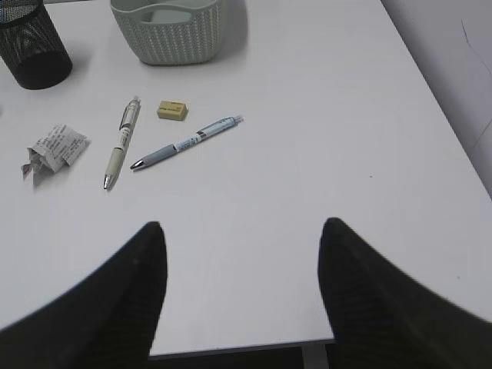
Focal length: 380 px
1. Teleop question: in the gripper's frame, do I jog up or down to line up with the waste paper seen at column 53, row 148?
down
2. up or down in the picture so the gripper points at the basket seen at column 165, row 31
up
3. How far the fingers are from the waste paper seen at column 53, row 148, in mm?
about 356 millimetres
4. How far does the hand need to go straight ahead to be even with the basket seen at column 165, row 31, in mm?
about 413 millimetres
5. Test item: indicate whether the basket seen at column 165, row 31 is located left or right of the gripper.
left
